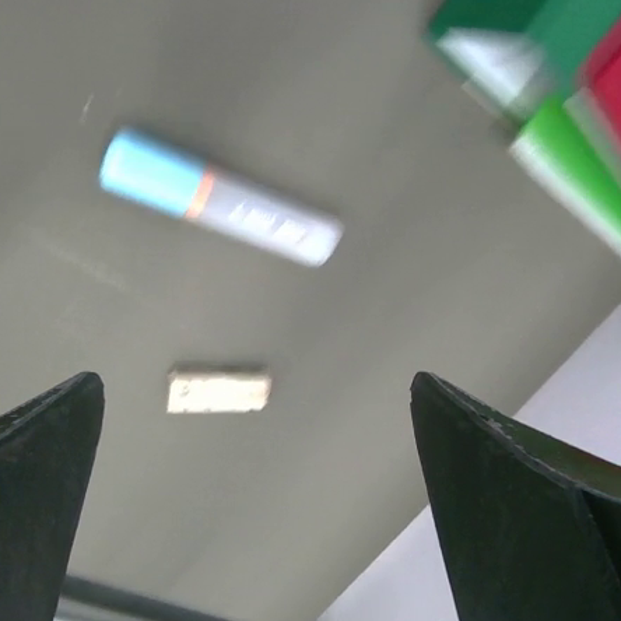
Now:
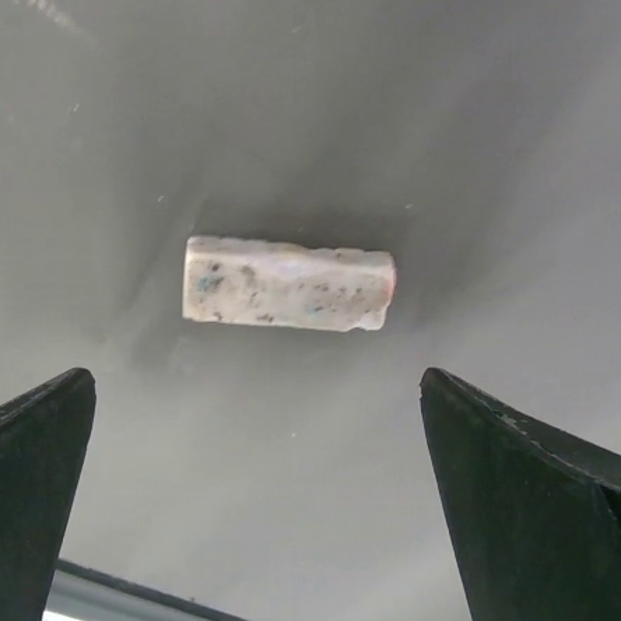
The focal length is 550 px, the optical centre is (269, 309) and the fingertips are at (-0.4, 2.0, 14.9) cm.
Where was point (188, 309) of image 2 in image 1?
[170, 407]
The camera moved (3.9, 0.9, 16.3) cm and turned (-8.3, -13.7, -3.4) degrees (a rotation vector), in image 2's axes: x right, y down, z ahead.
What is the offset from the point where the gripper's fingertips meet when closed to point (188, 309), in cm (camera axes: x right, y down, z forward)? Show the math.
Same point in image 1: (170, 407)
Lens distortion: small
With the camera's turn undone = (170, 407) rotated by (8.3, 13.7, 3.4) degrees = (300, 323)
Shift in x = 300 − 188 = 112 px
Pixels from centre = 300 − 269 = 31 px
Depth = (focal length × move right − pixels from centre × move ahead) ÷ shift = (550 × 3.9 − 31 × 16.3) ÷ 112 = (2145 − 505.3) ÷ 112 = 1639.7 ÷ 112 = 14.6 cm
Right of the camera = (x − centre x) × depth ÷ focal length = (188 − 269) × 14.6 ÷ 550 = -2.2 cm
Down from the camera = (y − centre y) × depth ÷ focal length = (309 − 309) × 14.6 ÷ 550 = 0.0 cm
From the fingertips = (right, down, depth) − fingertips = (-2.2, 0.0, 14.6) − (-0.4, 2.0, 14.9) = (-1.8, -2.0, -0.3) cm
Would the fingertips close on that exact spot? maybe
